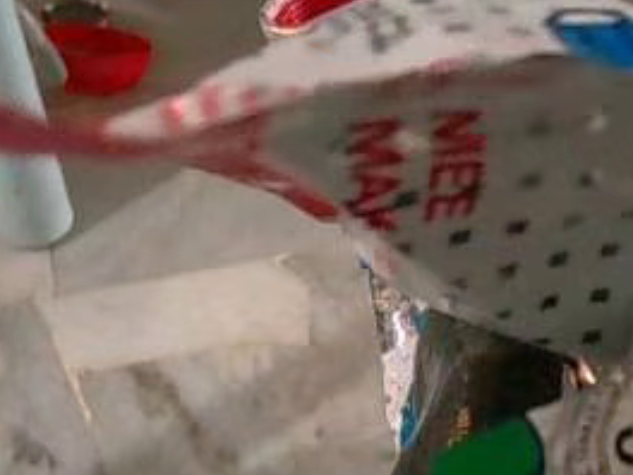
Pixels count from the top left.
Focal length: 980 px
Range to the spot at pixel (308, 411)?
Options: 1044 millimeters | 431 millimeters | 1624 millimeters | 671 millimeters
1044 millimeters
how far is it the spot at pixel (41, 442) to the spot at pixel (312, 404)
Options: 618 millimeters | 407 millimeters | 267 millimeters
267 millimeters
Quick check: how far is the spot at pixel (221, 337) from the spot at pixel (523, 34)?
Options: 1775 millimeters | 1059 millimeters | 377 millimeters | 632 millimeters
1059 millimeters
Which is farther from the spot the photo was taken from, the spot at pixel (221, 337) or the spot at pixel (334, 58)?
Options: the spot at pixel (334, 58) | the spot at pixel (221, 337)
the spot at pixel (221, 337)
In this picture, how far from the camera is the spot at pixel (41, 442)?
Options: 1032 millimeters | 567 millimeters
1032 millimeters
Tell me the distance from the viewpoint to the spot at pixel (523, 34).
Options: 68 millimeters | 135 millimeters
68 millimeters
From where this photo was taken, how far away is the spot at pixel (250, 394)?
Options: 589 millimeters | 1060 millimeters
1060 millimeters
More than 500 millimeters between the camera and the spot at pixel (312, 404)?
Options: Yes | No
Yes
